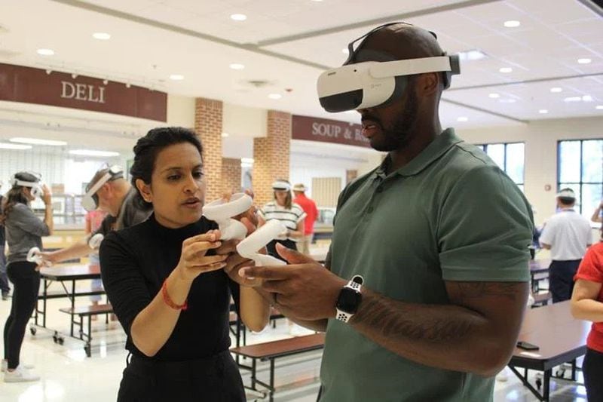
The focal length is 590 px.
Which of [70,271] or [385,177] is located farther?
[70,271]

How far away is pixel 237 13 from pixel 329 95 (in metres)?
5.81

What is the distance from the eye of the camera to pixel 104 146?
11.2 metres

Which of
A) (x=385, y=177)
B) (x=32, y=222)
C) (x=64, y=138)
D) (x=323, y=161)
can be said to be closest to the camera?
(x=385, y=177)

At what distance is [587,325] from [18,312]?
4530mm

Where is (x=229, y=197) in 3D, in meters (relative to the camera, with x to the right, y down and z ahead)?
(-0.18, -0.01, 1.47)

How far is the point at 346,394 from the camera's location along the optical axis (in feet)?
3.80

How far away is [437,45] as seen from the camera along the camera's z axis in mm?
1181

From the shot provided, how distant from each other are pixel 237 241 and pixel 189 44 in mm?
7017

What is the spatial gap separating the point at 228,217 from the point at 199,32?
659cm

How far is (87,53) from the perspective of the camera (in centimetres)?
845

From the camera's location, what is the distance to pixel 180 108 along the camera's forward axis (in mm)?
11719

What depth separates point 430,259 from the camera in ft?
3.46

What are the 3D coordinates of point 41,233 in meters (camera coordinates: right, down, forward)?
(-2.41, 0.30, 5.47)

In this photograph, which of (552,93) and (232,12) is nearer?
(232,12)

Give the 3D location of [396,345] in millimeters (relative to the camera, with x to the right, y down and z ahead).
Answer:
(160, 241, 992)

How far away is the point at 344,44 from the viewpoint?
800cm

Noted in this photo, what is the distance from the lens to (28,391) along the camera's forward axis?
4859mm

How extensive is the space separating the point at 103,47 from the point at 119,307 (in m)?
7.20

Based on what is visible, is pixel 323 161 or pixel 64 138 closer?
pixel 64 138

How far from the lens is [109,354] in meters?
5.98

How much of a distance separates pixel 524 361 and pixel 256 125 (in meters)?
10.5

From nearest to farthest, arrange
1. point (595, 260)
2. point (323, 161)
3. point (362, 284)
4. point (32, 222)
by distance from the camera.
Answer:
point (362, 284) < point (595, 260) < point (32, 222) < point (323, 161)
